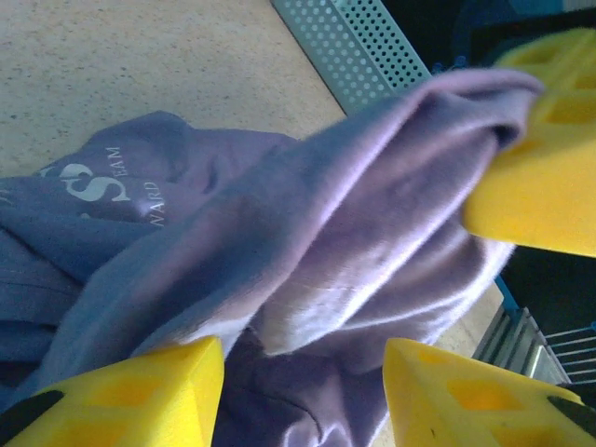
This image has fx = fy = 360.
**Question:** the depth at point (472, 101)? Reply in plain English.
**Answer:** The z-distance from the camera to point (472, 101) is 3.0 inches.

**Question:** Find the depth of point (487, 125). Reply in plain English.
**Answer:** In camera coordinates, point (487, 125) has a depth of 3.0 inches.

**Question:** Could you estimate how far point (149, 291) is from the camera? Reply in plain English.
**Answer:** The camera is separated from point (149, 291) by 3.5 inches.

**Question:** Depth to point (539, 94), please. Reply in plain English.
**Answer:** The photo places point (539, 94) at a depth of 3.4 inches.

